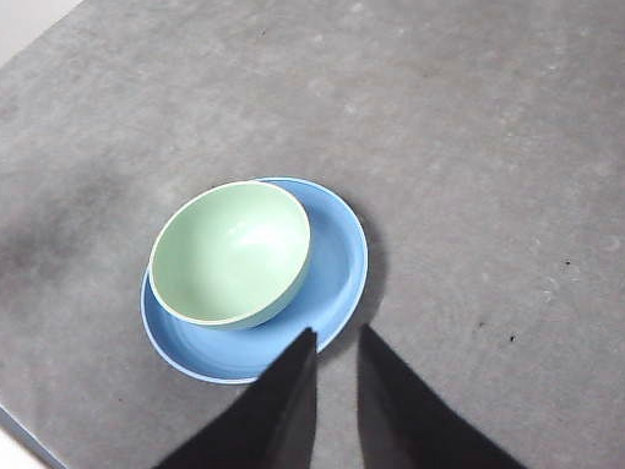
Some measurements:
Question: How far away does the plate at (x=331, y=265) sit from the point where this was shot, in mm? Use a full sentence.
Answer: The range from the camera to the plate at (x=331, y=265) is 485 millimeters.

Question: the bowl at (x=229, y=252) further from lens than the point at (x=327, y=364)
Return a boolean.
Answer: True

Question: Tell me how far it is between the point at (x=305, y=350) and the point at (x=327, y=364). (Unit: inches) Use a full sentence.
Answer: The 3D distance between the point at (x=305, y=350) and the point at (x=327, y=364) comes to 14 inches.

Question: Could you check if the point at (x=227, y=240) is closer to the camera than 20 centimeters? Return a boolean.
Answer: False

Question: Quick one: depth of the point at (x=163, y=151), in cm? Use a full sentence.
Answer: The z-distance from the camera to the point at (x=163, y=151) is 62 centimeters.

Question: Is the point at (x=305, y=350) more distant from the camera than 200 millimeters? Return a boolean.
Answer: False

